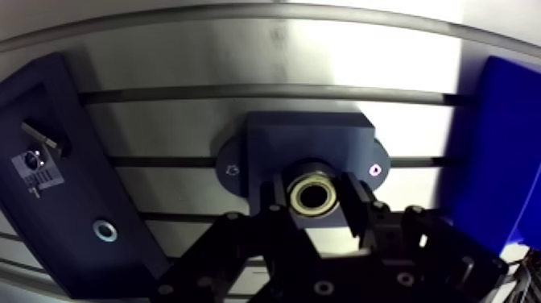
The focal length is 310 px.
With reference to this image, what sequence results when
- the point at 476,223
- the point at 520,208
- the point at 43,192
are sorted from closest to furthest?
the point at 520,208
the point at 476,223
the point at 43,192

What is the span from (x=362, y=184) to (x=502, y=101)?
0.120m

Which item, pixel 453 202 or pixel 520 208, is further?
pixel 453 202

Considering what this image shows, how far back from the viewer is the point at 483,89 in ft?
0.584

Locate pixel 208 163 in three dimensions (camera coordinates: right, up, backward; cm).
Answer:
(-3.6, -0.6, -21.8)

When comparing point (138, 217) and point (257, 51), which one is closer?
point (257, 51)

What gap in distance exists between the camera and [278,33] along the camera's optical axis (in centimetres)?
17.1

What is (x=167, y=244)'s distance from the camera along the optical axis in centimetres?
25.0

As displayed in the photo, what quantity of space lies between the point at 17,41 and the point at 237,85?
0.179 metres

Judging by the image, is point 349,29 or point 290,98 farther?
point 290,98

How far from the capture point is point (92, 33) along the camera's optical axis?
0.553 ft

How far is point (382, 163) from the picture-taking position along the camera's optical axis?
0.199 meters

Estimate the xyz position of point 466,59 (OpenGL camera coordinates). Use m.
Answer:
(0.144, 0.066, -0.172)

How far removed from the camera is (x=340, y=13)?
17.0cm

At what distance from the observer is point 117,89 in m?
0.195

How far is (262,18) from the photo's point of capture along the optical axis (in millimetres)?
167

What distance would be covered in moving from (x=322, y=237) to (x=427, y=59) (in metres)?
0.158

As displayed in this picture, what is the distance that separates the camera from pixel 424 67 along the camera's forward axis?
176 mm

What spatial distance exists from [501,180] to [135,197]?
0.884 ft

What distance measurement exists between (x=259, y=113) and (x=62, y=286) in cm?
26.1

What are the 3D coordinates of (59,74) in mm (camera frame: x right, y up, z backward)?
(-128, 51, -164)

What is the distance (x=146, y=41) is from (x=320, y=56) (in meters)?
0.107

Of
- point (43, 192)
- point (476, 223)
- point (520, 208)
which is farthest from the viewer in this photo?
point (43, 192)
